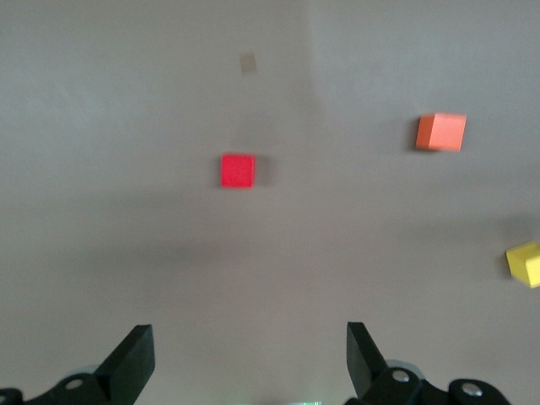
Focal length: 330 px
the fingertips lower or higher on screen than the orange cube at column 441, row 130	lower
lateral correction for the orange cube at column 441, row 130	right: 26.0 cm
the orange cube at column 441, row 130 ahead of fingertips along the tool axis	33.1 cm
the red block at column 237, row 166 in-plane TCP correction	left: 4.3 cm, then up: 9.3 cm
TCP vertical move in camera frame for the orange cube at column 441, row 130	up
